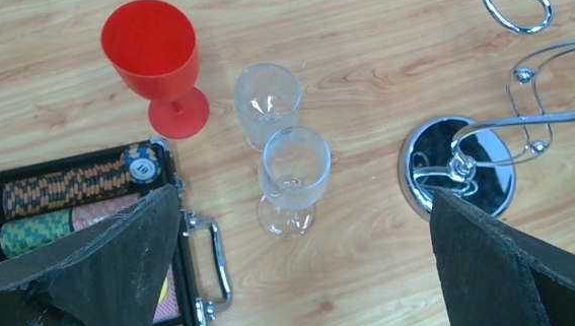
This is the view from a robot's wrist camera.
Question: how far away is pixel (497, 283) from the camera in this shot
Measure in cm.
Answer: ~9.6 centimetres

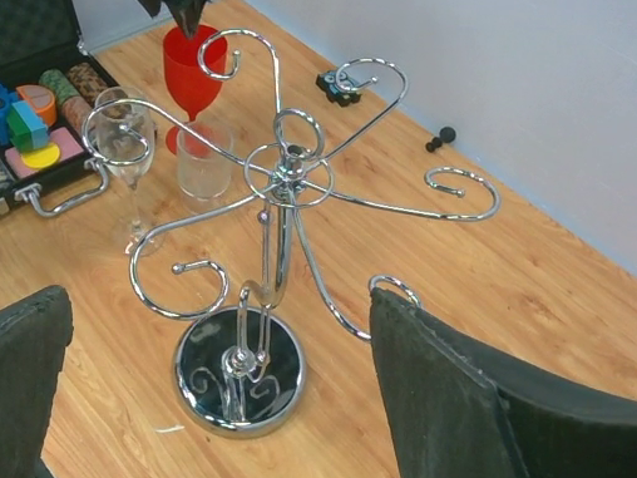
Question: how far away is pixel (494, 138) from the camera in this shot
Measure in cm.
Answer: ~82.4 centimetres

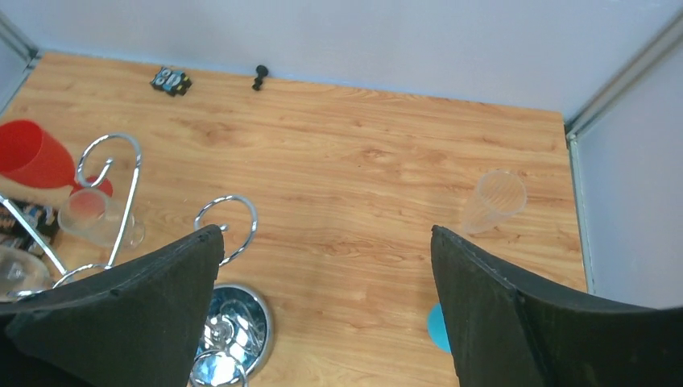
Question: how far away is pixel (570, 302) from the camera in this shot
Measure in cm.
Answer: ~6.5 centimetres

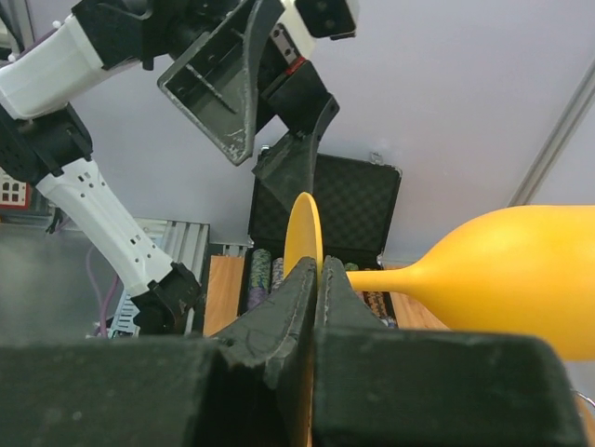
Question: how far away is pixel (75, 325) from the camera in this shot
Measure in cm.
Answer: ~67.8 centimetres

